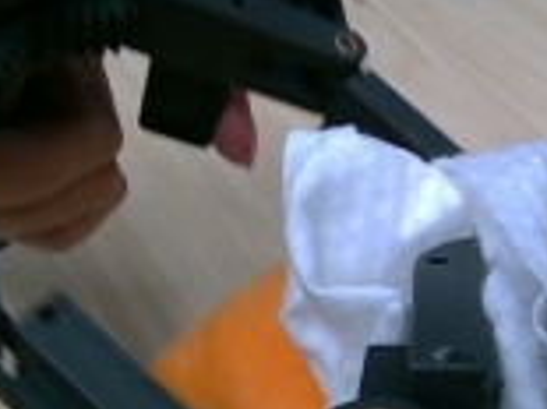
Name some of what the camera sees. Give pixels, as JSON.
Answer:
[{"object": "white wipe", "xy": [393, 230]}]

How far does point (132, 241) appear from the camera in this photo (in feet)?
0.941

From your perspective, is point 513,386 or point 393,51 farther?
point 393,51

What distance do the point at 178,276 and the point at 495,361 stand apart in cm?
20.3

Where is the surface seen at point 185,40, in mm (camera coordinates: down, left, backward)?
(-34, 17, -168)

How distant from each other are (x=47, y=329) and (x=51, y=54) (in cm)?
6.3

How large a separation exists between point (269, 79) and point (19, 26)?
48 mm

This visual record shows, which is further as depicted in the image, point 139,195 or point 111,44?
point 139,195

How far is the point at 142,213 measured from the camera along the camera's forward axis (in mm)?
297

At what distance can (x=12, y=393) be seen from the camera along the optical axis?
0.124 meters

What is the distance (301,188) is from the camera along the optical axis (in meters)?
0.109

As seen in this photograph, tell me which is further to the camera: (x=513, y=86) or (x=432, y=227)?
(x=513, y=86)

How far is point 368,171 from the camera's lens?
107 mm

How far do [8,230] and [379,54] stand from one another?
21.3cm

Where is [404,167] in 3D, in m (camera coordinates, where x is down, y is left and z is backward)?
(-0.005, -0.019, -0.108)

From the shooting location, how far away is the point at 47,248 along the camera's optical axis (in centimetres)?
20.5

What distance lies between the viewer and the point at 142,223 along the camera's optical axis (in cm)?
29.2

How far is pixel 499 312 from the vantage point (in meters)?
0.087
